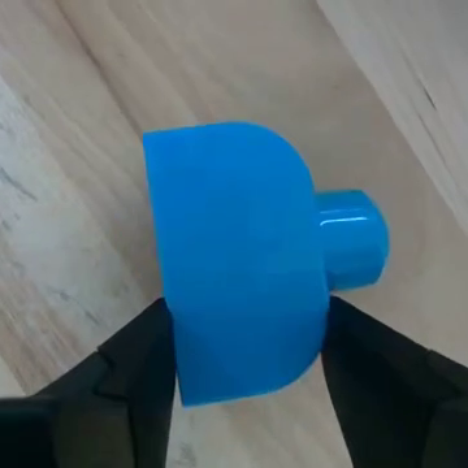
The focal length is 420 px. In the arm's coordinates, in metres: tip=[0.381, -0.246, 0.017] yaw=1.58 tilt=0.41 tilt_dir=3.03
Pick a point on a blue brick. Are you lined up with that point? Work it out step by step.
Blue brick: at (238, 254)
Where the gripper would land: (247, 311)
Gap right in the image ≈ -0.004 m
Gap up in the image ≈ 0.014 m
Image right, in the arm's axes = (cos(yaw), sin(yaw)) = (cos(1.58), sin(1.58)) = (-0.009, 1.000)
Image up, in the arm's axes = (-sin(yaw), cos(yaw)) = (-1.000, -0.009)
Move = gap right × image right + gap up × image up = -0.004 × (-0.009, 1.000) + 0.014 × (-1.000, -0.009) = (-0.014, -0.004) m
Target = tip + move = (0.381, -0.246) + (-0.014, -0.004) = (0.367, -0.250) m
Distance to move = √((-0.014)² + (-0.004)²) = 0.015 m
Lined up (within 0.02 m)? 0.015 < 0.02, so yes
